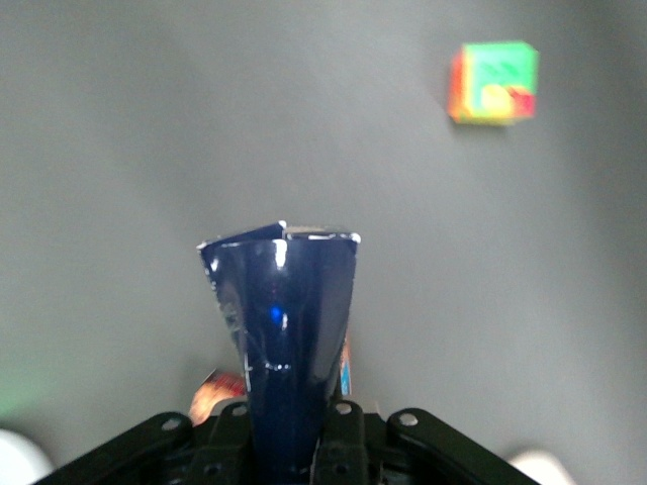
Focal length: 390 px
- Give me the depth of pixel [339, 38].
- 35.7cm.
- What's the range from the camera to pixel [145, 315]?
- 42.0cm.
- Measure pixel [469, 434] to pixel [360, 47], straight line.
- 40.5cm.
